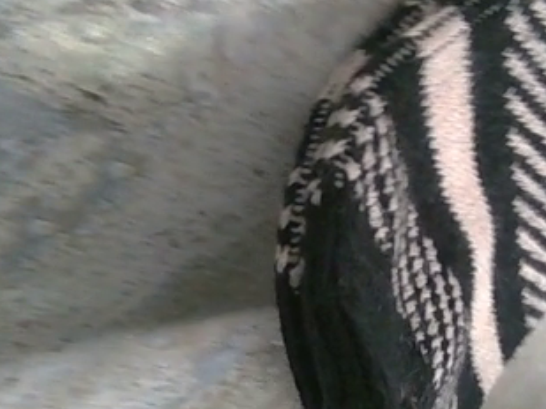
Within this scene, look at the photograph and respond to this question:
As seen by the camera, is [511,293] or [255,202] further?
[511,293]

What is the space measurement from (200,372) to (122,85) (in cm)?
5.1

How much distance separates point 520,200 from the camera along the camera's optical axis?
12.1 centimetres

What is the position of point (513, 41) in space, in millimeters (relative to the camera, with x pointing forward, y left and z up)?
(103, -37, 25)

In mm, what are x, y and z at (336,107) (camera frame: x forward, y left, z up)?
(95, -9, 13)

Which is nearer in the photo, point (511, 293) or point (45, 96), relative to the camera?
point (45, 96)

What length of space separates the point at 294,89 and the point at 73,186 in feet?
0.103

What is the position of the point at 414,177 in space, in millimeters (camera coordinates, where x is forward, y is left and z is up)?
(103, -22, 4)

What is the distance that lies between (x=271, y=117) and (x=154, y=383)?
0.045 meters

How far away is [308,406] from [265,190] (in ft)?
0.102

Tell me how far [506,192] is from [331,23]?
0.047 meters

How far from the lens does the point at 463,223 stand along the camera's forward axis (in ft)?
0.377

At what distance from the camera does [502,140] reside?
0.365 feet

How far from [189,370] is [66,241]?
0.111 ft

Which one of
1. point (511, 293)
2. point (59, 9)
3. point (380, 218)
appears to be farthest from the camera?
point (511, 293)

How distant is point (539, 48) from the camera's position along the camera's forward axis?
4.18 inches

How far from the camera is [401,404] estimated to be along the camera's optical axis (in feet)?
0.280

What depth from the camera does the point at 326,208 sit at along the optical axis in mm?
89

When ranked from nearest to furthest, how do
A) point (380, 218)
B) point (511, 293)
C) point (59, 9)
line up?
1. point (59, 9)
2. point (380, 218)
3. point (511, 293)

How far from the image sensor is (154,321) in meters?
0.102

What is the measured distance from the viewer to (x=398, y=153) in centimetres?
10.0

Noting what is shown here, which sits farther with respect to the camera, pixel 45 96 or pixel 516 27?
pixel 516 27

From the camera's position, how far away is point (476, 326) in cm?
12.9
